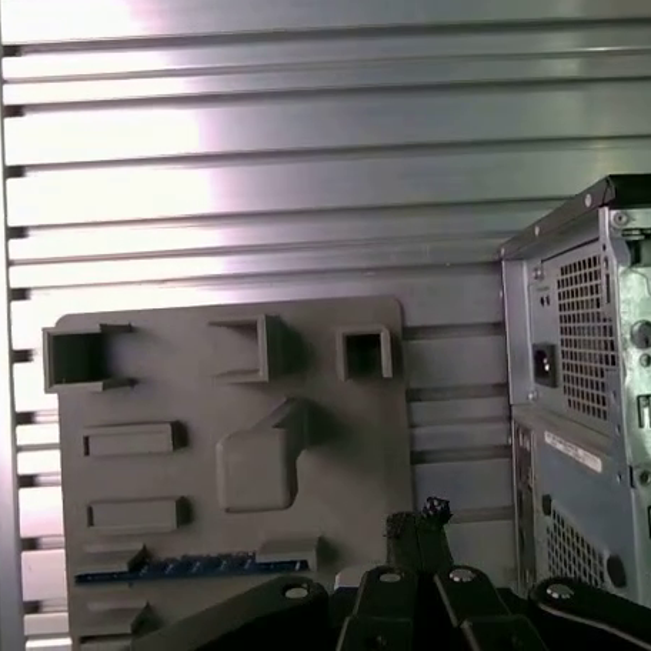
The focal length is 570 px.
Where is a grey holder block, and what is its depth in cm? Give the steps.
Position in the image: (256, 458)
Opposite edges: (217, 456), (297, 456)
Size in pixels = 297 - 217 = 80 px
Physical size: about 3.0 cm
Distance = focal length * physical size / size in pixels = 570 * 3.0 / 80 = 21.4 cm
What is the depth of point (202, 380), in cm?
35.2
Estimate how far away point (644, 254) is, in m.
0.198
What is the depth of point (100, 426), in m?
0.349
